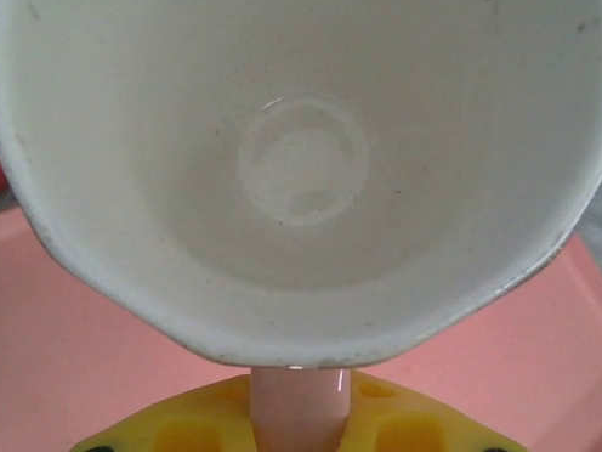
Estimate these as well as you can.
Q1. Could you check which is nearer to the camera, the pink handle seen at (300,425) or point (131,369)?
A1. the pink handle seen at (300,425)

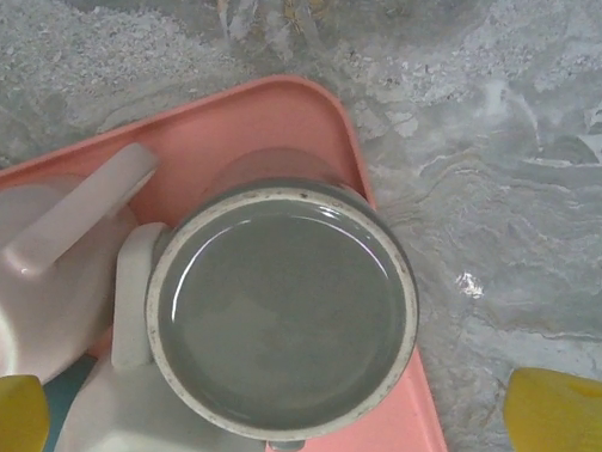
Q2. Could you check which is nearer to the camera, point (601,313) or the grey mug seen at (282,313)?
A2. the grey mug seen at (282,313)

